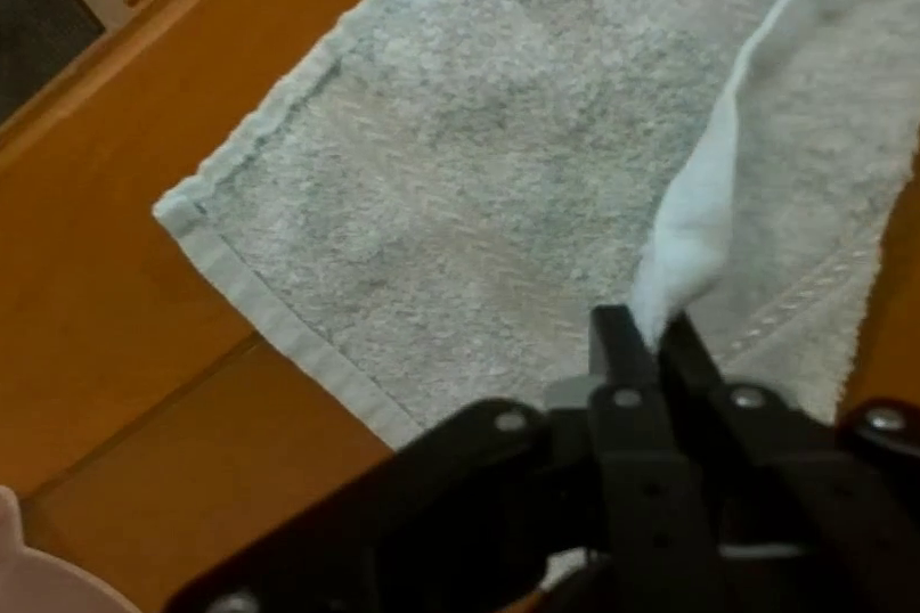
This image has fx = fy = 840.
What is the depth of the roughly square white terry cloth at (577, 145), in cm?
22.0
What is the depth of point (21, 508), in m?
0.274
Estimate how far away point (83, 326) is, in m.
0.253
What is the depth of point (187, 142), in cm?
23.4
